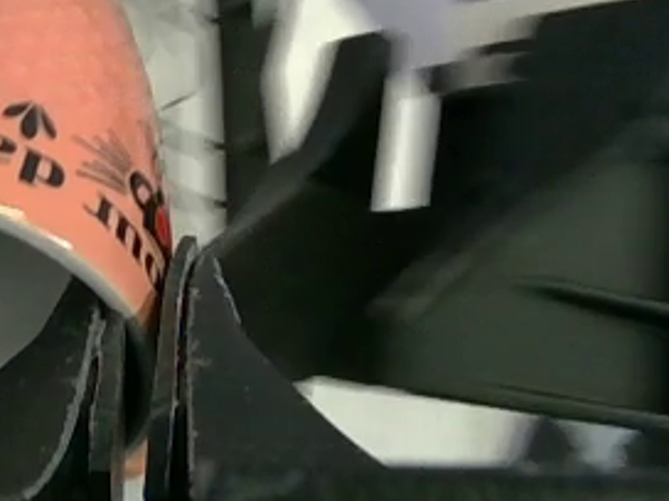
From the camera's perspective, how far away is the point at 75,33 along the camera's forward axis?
5.65 inches

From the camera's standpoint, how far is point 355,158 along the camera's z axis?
25.5 centimetres

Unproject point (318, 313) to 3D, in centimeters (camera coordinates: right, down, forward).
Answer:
(-0.5, 1.5, 24.2)

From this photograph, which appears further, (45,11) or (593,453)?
(593,453)

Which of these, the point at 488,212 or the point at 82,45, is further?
the point at 488,212

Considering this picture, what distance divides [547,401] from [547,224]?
33 millimetres

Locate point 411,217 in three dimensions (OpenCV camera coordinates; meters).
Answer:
(0.020, -0.009, 0.268)

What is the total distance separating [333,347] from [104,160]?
0.129 metres

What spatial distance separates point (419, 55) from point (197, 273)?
66.9 cm

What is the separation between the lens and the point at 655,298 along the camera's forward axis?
208 mm

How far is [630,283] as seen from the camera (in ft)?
0.675

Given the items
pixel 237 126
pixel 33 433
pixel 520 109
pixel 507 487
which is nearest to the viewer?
pixel 507 487

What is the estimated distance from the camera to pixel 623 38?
8.67 inches

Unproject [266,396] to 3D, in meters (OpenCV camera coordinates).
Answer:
(-0.007, 0.014, 0.093)

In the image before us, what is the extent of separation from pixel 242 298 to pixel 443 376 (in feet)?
0.230

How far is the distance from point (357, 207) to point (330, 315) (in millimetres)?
30

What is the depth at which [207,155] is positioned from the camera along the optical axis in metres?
0.498

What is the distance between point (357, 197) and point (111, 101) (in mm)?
125

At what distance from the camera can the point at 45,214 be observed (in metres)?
0.109

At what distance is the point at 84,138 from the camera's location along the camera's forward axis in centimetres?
12.3

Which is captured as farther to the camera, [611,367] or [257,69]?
[257,69]

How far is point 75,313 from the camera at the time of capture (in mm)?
111

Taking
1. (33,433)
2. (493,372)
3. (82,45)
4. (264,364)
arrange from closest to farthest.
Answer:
(33,433)
(264,364)
(82,45)
(493,372)
